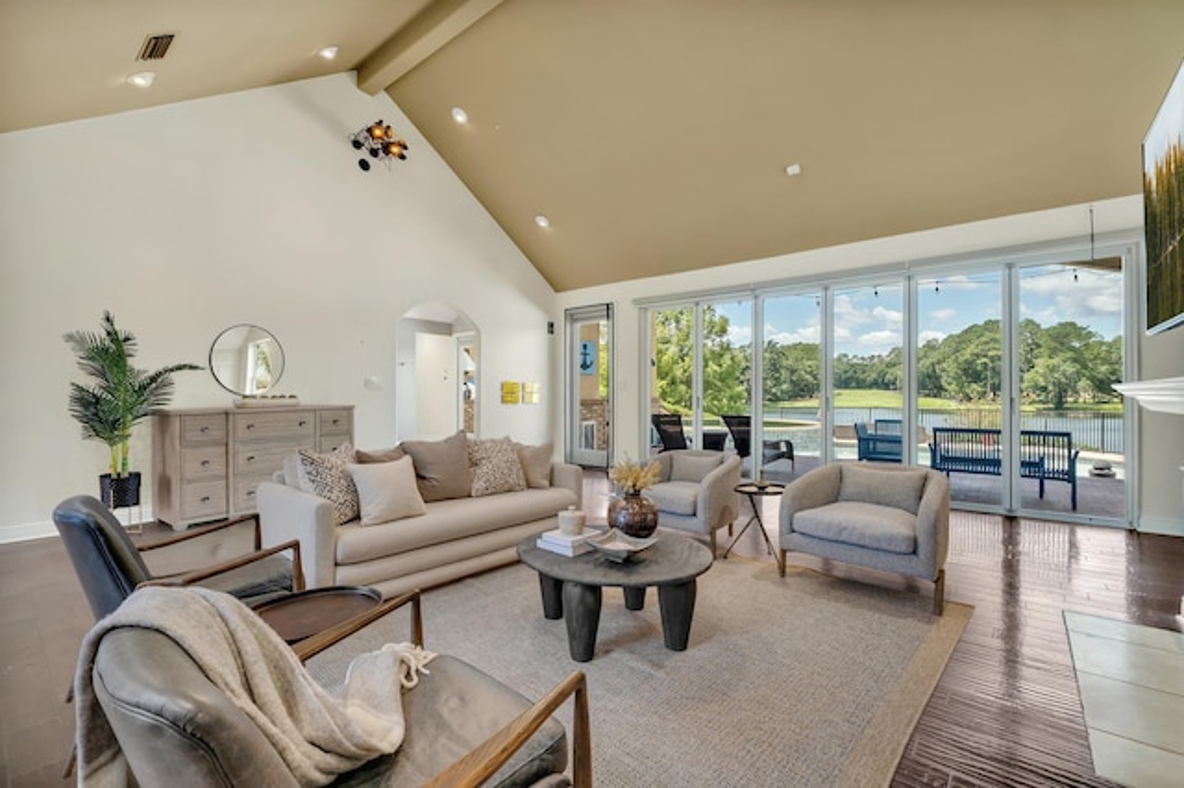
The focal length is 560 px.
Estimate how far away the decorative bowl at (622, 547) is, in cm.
272.9
